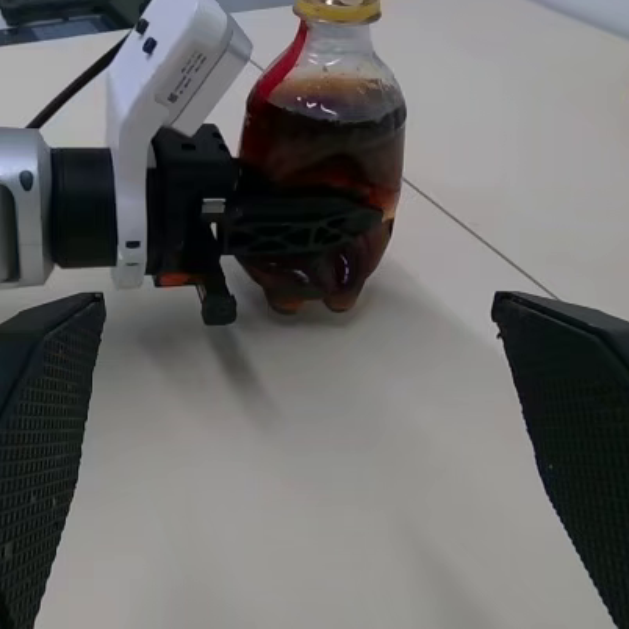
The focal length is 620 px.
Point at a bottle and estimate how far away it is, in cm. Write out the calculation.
Location: (326, 119)
Endpoints: (243, 131), (402, 142)
Apparent size = √((402 - 243)² + (142 - 131)²) = 159 px
Physical size ≈ 6.7 cm
Depth = focal length × physical size / apparent size = 620 × 6.7 / 159 = 26.1 cm
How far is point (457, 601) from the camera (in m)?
0.207
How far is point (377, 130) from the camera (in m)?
0.246
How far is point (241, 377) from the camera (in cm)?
27.9
